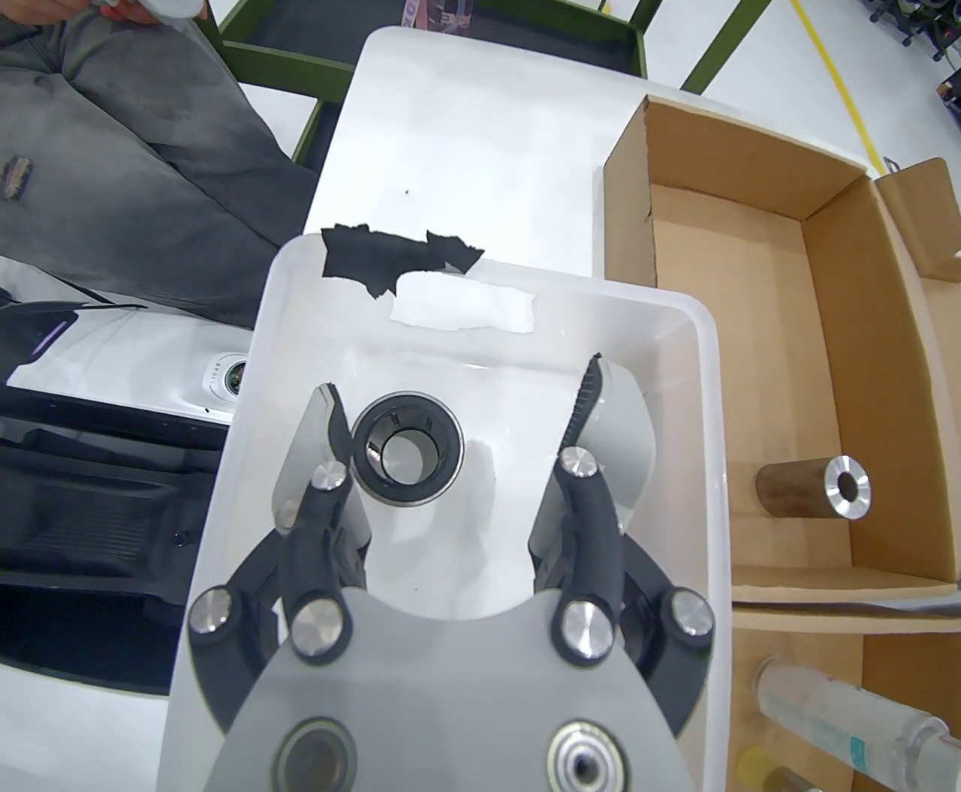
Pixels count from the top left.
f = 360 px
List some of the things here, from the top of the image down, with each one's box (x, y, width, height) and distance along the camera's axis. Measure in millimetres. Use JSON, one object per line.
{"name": "white plastic bin", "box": [158, 236, 573, 556], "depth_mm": 215}
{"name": "black metal ring", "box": [353, 392, 111, 114], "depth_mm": 169}
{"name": "metal cylinder", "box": [755, 455, 117, 65], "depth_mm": 203}

